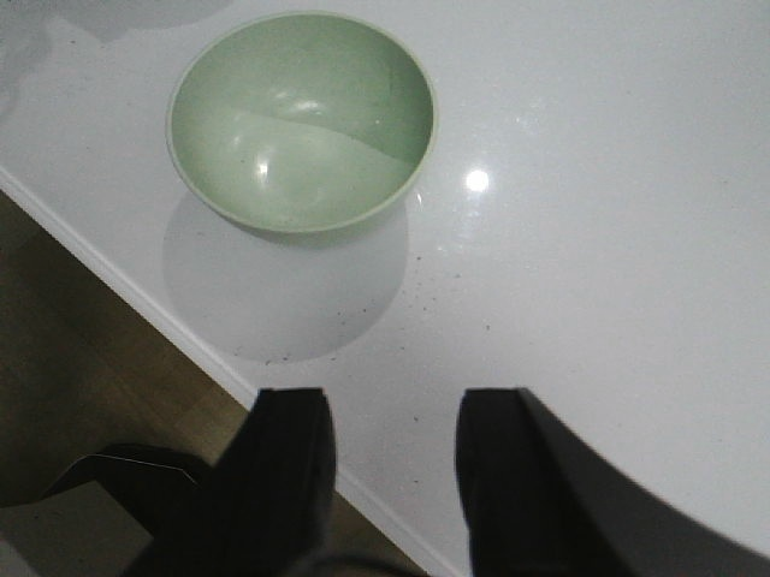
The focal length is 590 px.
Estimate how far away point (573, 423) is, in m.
0.299
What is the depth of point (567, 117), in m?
0.374
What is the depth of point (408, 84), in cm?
31.2
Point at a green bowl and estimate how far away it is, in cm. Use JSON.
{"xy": [301, 126], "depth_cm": 34.5}
